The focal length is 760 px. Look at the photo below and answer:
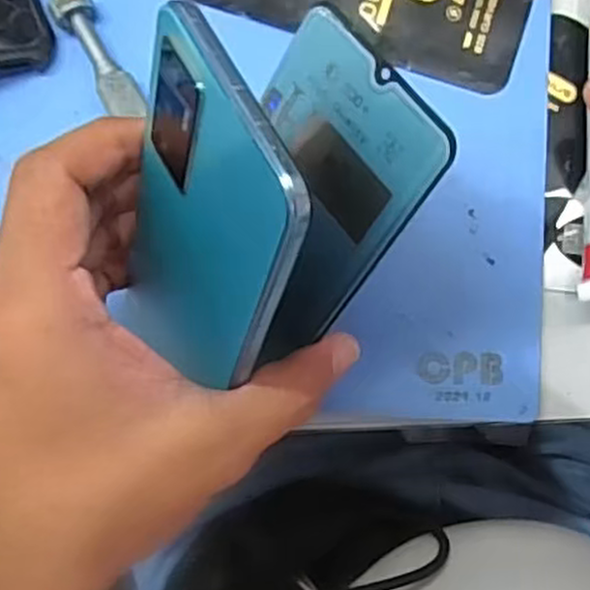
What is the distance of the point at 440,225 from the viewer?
326mm

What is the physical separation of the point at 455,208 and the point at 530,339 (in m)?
0.066

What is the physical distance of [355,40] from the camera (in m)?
0.244

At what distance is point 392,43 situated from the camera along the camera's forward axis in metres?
0.337

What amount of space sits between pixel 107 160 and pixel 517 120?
17.4 centimetres

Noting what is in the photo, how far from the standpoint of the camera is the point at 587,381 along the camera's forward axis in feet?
1.037

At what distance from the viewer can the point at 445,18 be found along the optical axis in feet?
1.105

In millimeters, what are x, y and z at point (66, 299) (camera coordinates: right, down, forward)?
(-61, 2, 227)

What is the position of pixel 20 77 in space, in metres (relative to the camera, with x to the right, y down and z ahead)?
(-0.111, -0.089, 0.358)

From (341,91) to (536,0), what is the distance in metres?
0.139

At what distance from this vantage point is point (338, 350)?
0.897 ft

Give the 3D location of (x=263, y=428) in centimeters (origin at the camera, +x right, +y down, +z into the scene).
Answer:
(-0.9, 4.4, 24.7)

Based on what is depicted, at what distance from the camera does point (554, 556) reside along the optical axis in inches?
13.63

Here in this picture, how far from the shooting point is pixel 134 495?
0.748ft

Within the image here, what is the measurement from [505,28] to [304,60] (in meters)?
0.123

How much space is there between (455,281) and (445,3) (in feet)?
0.399

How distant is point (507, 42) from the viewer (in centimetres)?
33.2

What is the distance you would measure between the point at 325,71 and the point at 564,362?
0.530 feet
